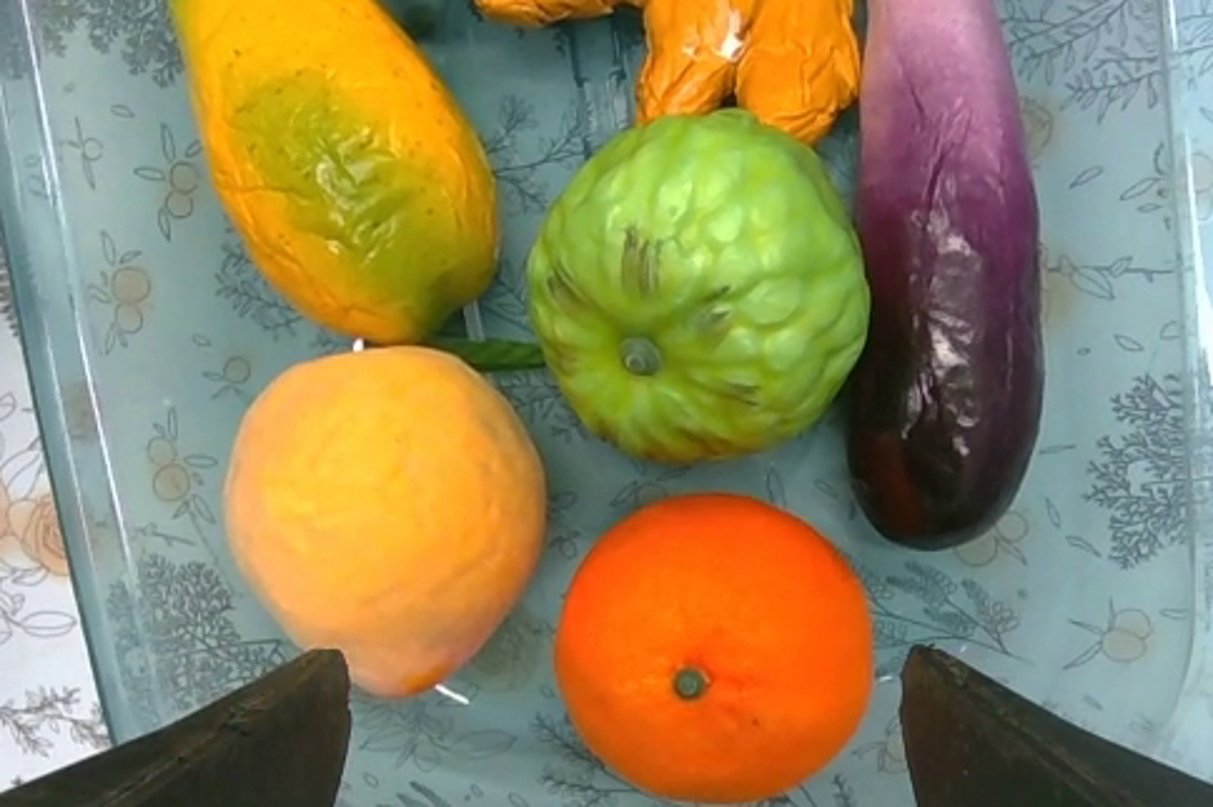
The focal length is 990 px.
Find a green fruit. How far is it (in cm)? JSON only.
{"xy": [695, 271], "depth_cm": 18.6}
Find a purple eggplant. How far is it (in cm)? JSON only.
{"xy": [946, 384], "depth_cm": 21.6}
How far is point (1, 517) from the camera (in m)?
0.32
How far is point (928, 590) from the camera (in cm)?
26.9
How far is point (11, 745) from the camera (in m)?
0.33
